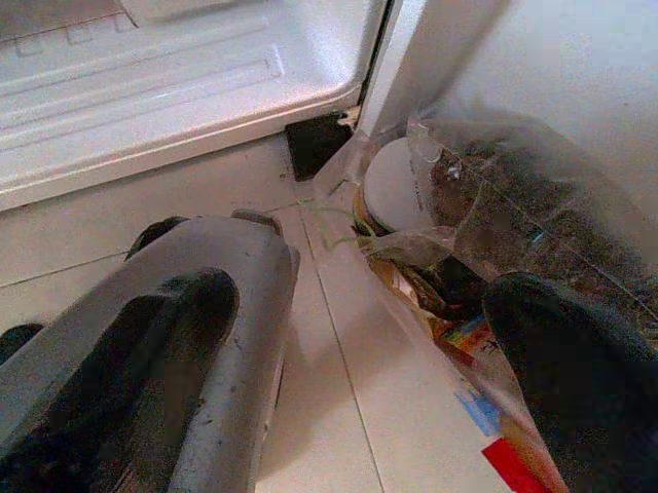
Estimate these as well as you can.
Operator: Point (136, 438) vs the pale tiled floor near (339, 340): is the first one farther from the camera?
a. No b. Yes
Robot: a
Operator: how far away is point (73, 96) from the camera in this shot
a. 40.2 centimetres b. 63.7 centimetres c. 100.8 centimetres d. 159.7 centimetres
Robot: a
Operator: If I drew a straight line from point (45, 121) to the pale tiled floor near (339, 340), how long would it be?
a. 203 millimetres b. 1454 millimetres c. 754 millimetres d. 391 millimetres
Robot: d
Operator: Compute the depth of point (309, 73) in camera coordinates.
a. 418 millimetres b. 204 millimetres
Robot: a
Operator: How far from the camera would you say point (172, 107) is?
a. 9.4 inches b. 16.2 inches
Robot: b
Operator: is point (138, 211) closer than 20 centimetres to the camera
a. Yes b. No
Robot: b
